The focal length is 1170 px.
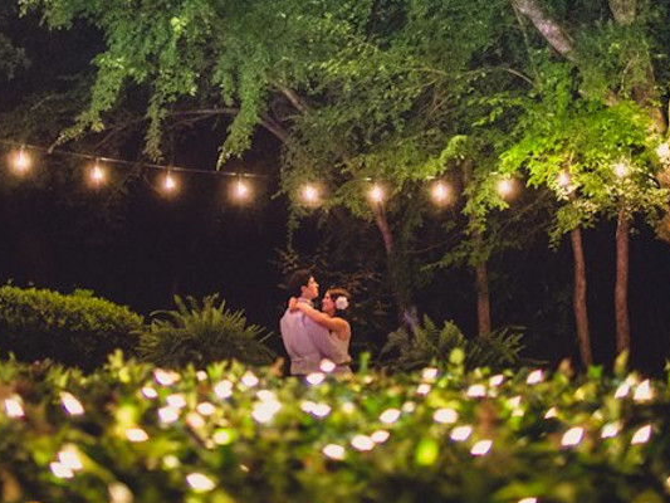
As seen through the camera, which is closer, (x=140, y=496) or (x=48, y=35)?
(x=140, y=496)

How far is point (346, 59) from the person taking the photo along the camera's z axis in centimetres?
1426

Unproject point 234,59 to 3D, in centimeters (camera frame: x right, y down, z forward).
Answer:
(-131, -250, 1521)

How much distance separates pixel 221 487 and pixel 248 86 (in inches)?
475

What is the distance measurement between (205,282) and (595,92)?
40.2ft

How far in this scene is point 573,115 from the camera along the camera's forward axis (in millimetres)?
12440

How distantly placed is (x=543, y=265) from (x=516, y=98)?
23.0 feet

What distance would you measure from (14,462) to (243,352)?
8.57 metres

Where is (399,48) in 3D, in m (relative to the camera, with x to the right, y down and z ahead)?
(0.76, -2.40, 13.87)

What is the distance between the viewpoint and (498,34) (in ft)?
49.7

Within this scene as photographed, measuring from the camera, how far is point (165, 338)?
40.1 ft

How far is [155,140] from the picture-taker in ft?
53.9

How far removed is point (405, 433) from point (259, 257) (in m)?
19.4

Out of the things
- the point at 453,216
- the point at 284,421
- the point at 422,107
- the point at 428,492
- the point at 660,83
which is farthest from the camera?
the point at 453,216

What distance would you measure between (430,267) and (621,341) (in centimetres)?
350

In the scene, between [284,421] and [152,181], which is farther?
[152,181]

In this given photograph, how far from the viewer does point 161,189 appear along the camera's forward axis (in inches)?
850

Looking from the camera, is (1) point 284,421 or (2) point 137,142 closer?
(1) point 284,421

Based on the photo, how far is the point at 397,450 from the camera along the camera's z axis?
10.2ft

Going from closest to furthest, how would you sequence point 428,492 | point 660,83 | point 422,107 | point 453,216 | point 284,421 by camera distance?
point 428,492 → point 284,421 → point 660,83 → point 422,107 → point 453,216

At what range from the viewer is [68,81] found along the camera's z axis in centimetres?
2156

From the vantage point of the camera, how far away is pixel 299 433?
3522mm

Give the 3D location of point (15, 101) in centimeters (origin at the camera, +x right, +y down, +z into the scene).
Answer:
(-559, -263, 2034)
